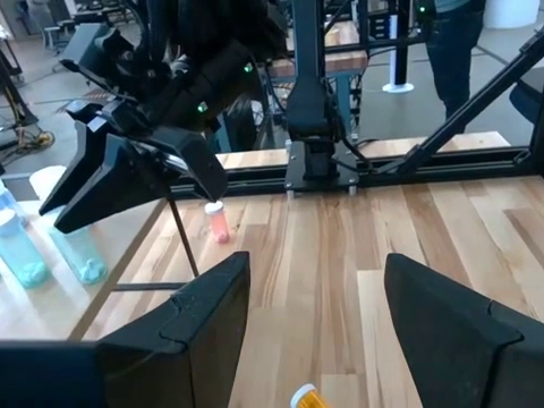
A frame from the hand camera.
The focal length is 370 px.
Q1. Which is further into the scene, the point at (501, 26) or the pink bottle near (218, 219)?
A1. point at (501, 26)

